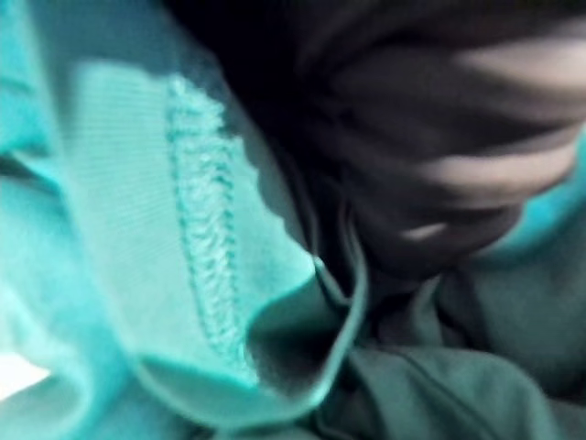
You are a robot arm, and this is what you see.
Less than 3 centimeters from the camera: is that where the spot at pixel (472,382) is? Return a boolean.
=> false
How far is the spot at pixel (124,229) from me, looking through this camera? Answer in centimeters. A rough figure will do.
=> 5 centimeters
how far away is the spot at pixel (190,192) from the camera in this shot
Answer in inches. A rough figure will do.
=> 2 inches
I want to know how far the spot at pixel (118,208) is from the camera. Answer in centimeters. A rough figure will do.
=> 5 centimeters
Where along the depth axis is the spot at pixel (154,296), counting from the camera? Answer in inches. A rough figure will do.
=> 2 inches
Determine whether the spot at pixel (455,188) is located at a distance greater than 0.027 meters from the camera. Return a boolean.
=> true
